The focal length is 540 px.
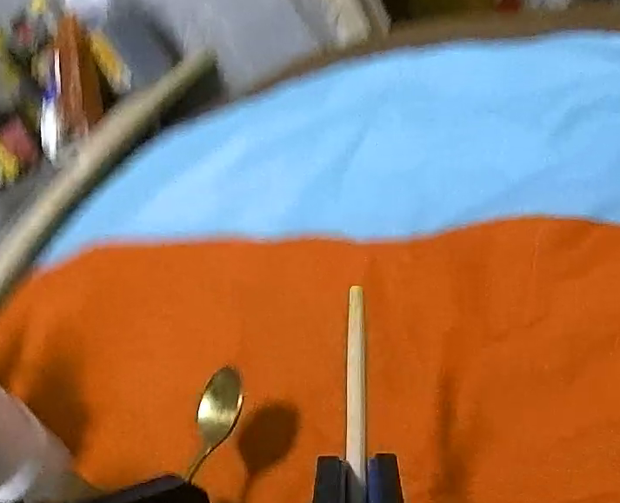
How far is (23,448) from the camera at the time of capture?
22.8 centimetres

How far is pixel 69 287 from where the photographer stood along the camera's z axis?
0.355m

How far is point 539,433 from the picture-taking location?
14.4 cm

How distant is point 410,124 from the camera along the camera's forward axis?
0.928 feet

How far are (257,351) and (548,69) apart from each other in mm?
209

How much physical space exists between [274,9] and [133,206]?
443mm

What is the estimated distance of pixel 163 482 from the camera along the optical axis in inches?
6.37

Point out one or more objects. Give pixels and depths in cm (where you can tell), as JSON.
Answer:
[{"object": "pale wooden chopstick", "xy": [356, 357]}, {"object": "spoon", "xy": [221, 400], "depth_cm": 17.3}]

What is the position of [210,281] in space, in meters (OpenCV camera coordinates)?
(-0.053, 0.015, 0.280)

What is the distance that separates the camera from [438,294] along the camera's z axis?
203mm

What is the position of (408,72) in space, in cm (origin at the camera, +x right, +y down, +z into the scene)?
(5.8, -11.2, 31.5)

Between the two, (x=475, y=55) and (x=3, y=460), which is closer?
(x=3, y=460)

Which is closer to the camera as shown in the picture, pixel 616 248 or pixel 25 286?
pixel 616 248

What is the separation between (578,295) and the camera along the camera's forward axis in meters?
0.170

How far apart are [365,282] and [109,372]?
0.148 meters

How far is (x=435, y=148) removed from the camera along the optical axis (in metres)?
0.261

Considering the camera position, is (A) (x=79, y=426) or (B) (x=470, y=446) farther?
(A) (x=79, y=426)

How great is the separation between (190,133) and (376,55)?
0.181 metres
